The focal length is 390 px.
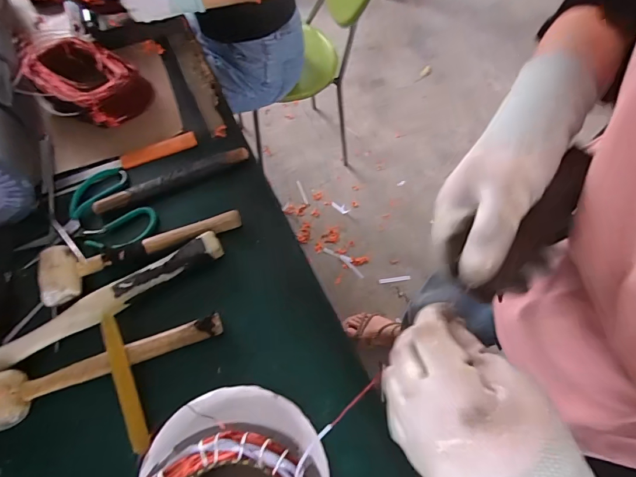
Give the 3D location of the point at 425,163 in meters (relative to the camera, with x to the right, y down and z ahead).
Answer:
(0.438, -0.307, 1.592)

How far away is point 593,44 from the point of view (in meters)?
0.249

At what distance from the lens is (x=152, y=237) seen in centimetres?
52.3

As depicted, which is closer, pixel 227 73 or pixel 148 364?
pixel 148 364

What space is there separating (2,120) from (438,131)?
1528mm

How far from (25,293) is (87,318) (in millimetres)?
107

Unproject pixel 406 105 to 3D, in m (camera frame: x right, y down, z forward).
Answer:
(0.408, -0.612, 1.793)

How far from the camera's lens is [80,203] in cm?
56.5

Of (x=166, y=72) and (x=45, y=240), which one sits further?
(x=166, y=72)

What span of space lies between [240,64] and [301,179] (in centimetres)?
61.1

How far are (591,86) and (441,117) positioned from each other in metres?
1.578

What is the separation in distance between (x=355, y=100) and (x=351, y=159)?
1.076 feet

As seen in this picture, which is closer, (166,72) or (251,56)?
(166,72)

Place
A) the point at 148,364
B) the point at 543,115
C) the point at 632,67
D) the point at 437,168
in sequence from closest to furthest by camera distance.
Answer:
the point at 632,67 < the point at 543,115 < the point at 148,364 < the point at 437,168

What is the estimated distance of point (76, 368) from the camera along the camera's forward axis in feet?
1.470

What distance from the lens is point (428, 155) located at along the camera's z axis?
1611 millimetres

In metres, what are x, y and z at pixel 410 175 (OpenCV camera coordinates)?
(0.372, -0.254, 1.562)

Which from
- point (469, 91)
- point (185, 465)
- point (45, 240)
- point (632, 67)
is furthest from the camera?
point (469, 91)

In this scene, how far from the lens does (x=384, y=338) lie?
1.190 metres

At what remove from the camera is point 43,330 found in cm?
46.2

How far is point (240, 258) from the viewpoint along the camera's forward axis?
0.543 meters

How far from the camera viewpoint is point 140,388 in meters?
0.453

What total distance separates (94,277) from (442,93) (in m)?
1.752
